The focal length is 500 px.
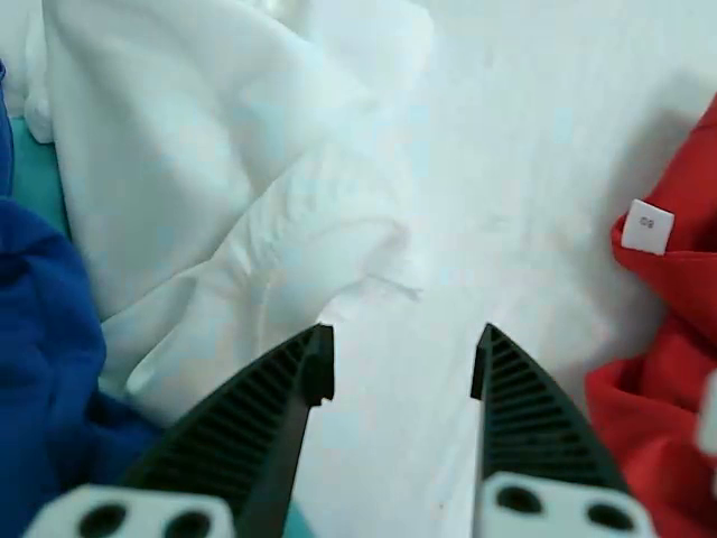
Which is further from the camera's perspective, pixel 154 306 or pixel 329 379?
pixel 154 306

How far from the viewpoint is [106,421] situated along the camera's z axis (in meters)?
0.161

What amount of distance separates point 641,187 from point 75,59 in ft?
0.683

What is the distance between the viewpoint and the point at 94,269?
17.4cm

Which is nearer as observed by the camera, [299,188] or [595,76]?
[299,188]

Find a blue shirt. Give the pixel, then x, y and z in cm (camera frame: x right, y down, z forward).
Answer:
(45, 336), at (-9.7, 2.1, 15.8)

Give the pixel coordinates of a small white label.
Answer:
(648, 226)

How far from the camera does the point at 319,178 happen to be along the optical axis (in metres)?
0.147

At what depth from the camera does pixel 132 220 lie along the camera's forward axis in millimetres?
170

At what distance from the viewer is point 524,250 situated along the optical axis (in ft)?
0.650

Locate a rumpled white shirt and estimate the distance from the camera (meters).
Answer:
(224, 167), 0.167 meters

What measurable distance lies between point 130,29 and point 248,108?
0.045 m

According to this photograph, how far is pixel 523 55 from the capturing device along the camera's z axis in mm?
197

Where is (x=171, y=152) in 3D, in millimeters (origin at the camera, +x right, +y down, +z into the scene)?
(-61, -38, 166)

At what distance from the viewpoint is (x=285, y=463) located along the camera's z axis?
9.8 centimetres

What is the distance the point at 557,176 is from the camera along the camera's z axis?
196 mm

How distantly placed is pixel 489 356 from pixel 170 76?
13.3cm

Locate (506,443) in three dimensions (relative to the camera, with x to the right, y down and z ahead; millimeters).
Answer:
(26, 30, 88)

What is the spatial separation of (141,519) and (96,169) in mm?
136
